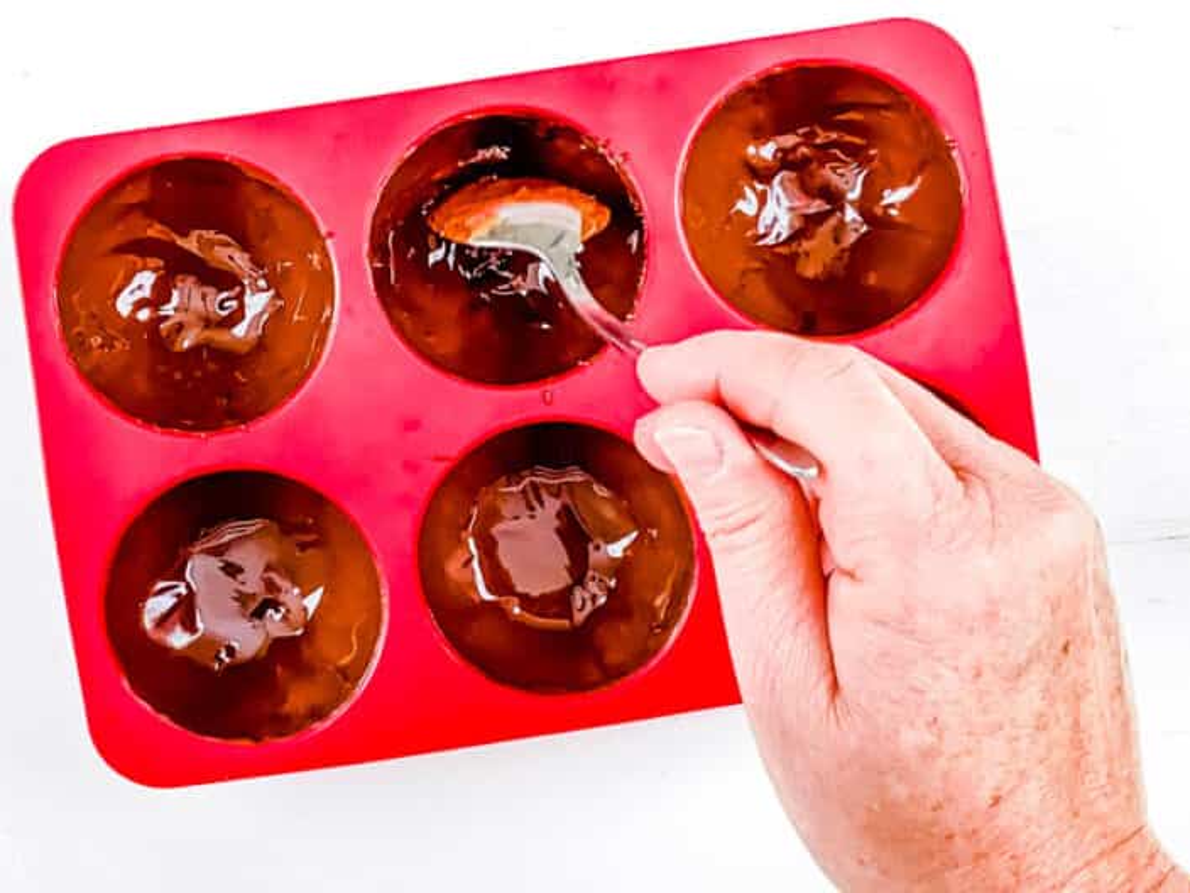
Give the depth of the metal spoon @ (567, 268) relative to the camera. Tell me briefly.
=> The depth at the metal spoon @ (567, 268) is 659 mm.
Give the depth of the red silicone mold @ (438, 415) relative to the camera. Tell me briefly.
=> The depth at the red silicone mold @ (438, 415) is 664 mm.
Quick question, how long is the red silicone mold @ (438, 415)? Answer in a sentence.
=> The span of the red silicone mold @ (438, 415) along its longest direction is 245 mm.
